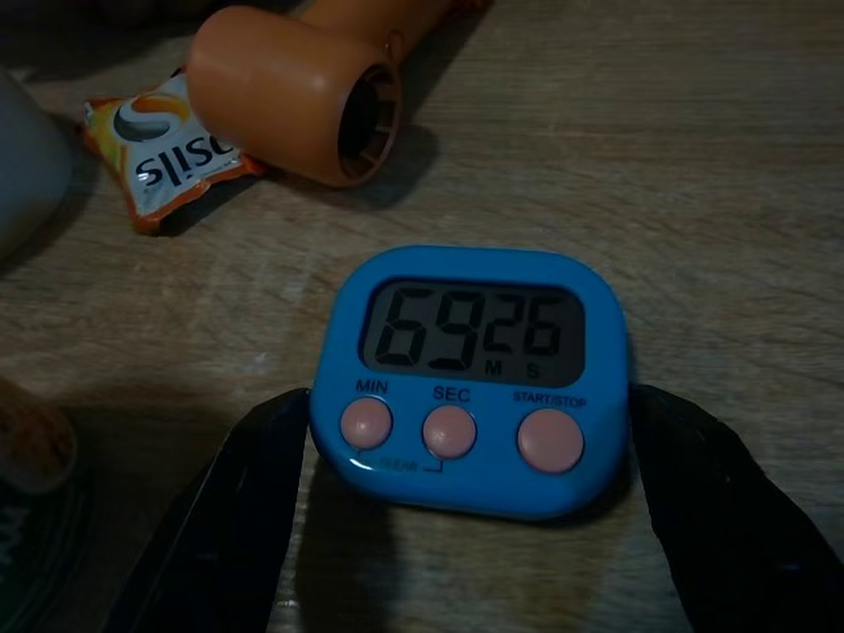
1. Give me the width of the blue timer, please. (in cm)
about 6.4 centimetres
